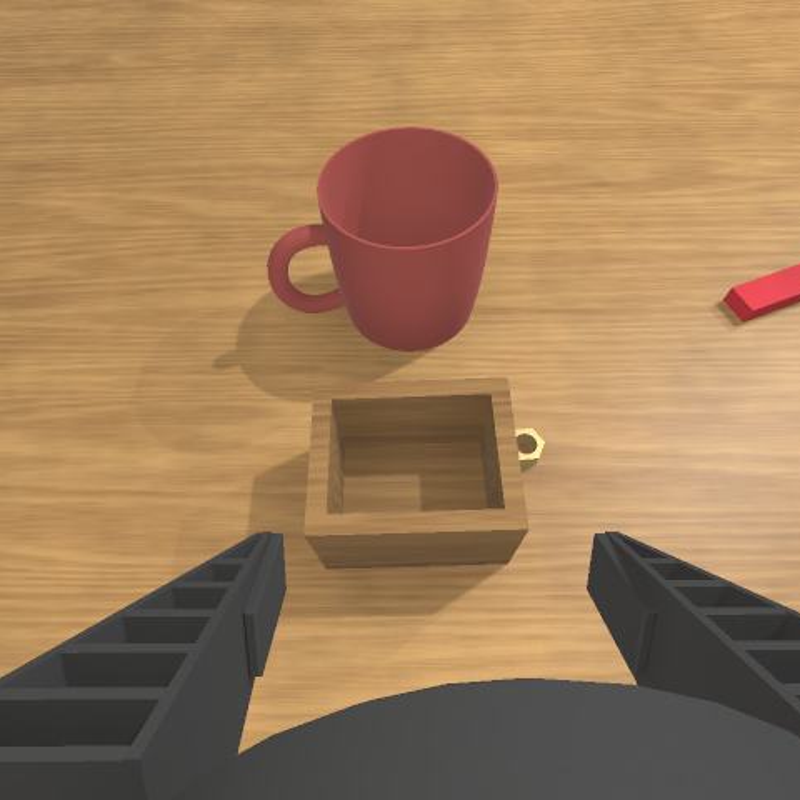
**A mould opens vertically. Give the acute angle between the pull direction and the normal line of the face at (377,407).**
Around 90°

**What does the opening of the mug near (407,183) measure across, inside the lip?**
Around 3 in

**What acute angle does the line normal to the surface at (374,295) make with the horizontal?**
Around 2°

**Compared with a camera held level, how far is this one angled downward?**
Around 60°

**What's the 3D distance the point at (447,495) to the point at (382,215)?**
Around 6 in

